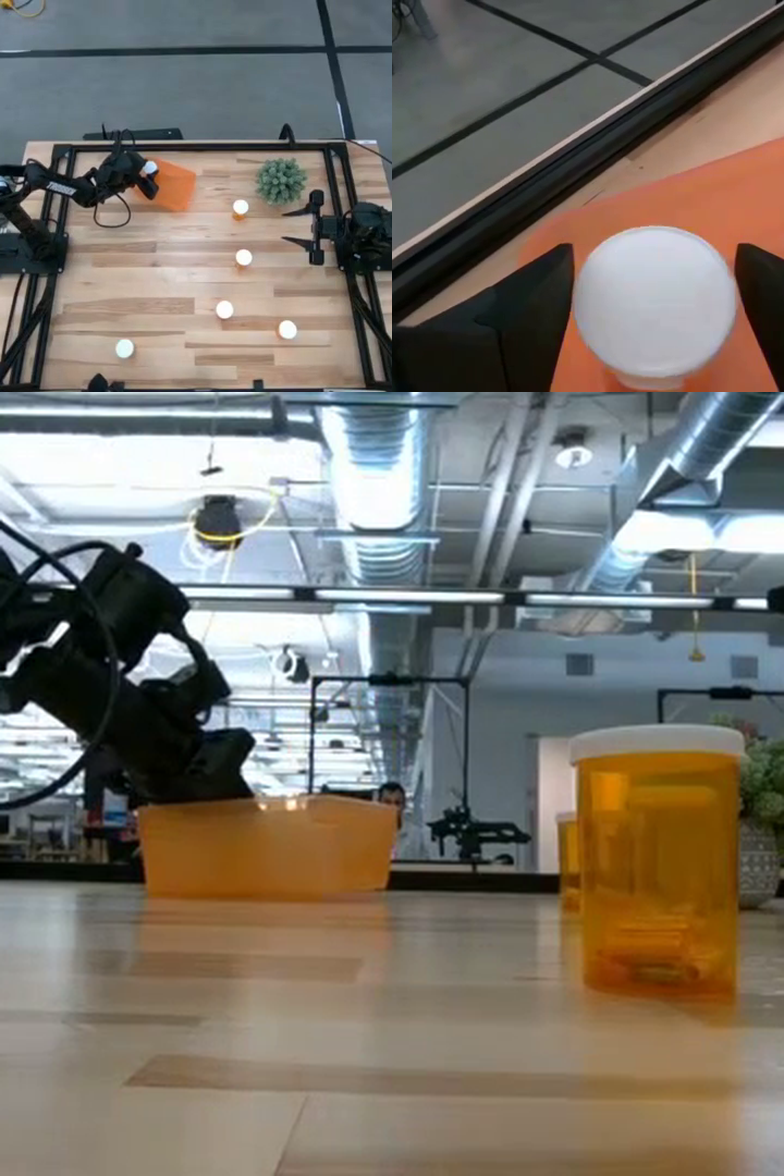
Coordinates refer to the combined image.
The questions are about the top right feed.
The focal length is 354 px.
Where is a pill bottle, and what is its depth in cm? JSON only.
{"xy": [653, 299], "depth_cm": 9.3}
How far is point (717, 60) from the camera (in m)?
0.28
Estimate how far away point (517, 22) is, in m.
2.59
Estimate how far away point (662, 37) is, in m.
2.19
